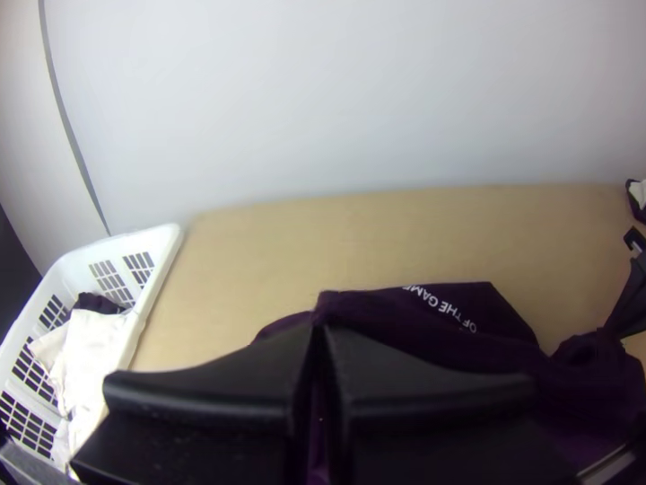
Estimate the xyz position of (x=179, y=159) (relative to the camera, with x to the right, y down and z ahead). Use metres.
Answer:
(-0.319, -0.188, 0.624)

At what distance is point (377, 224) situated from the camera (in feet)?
1.58

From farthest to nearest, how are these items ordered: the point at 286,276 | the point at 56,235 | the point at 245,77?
the point at 56,235 > the point at 245,77 > the point at 286,276

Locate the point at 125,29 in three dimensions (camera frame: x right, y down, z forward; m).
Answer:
(-0.412, -0.453, 0.433)

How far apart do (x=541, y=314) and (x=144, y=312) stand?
0.51 meters

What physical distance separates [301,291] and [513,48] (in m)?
0.64

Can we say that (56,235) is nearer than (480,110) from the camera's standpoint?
No

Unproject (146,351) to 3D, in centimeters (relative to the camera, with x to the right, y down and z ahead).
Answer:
(-21.7, 13.4, 32.0)

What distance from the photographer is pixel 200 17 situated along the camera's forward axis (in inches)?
17.40

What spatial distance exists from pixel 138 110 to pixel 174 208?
261mm

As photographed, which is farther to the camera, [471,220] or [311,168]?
[311,168]

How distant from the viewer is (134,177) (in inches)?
25.39

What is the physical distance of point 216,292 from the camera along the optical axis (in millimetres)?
395

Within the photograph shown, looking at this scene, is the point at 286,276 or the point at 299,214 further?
the point at 299,214

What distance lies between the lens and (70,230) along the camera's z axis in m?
0.74

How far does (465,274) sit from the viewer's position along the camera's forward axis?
372mm

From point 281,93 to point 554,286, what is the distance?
564 millimetres

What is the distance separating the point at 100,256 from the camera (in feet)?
1.79

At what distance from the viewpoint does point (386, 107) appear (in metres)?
0.56

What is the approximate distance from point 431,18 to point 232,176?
531 millimetres

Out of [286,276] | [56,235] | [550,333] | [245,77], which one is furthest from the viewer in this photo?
[56,235]

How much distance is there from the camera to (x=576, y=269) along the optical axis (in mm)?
343

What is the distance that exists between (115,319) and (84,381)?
0.525 ft
